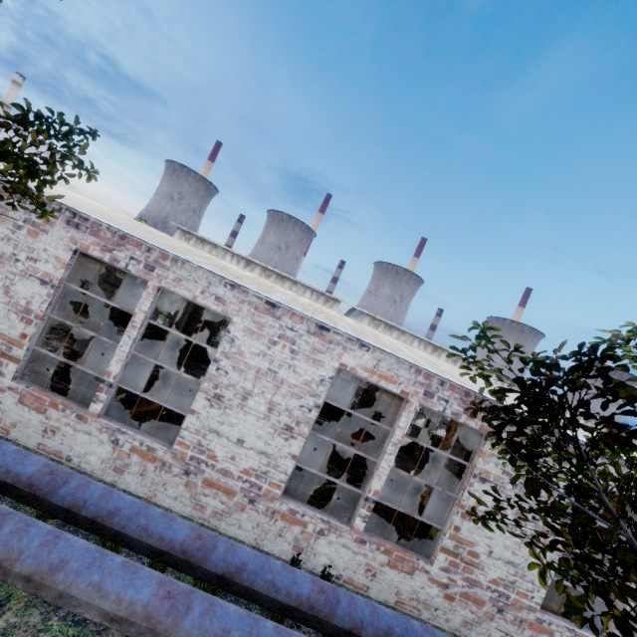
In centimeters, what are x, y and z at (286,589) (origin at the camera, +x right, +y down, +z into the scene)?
(-47, 398, 467)

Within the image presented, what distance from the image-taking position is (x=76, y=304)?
17.4m

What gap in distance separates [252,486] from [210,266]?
5103 millimetres

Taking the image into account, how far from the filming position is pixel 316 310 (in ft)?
29.9

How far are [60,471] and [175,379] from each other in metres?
9.86

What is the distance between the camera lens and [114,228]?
6.91 m

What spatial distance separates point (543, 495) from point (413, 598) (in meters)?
3.68

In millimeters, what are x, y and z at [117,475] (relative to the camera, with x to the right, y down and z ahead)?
(-4300, 3361, 6828)

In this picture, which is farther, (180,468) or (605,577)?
(180,468)

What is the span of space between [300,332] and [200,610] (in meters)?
4.61

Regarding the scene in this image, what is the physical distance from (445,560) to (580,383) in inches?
248

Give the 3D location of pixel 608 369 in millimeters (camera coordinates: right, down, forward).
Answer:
(2391, 422, 2625)

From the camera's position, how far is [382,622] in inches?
188

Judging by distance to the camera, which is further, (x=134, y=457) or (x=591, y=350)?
(x=134, y=457)

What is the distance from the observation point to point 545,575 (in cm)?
348

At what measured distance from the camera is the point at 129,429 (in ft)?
22.9

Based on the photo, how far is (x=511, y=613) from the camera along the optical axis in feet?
23.1

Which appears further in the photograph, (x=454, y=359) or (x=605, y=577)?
(x=454, y=359)

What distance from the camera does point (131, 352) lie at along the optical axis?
7.00 metres

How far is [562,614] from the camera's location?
26.1ft

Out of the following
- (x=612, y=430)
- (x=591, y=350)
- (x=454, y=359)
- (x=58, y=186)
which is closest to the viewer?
(x=591, y=350)

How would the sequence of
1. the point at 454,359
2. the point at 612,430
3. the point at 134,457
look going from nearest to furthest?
1. the point at 612,430
2. the point at 134,457
3. the point at 454,359

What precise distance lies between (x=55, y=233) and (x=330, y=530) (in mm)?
8779
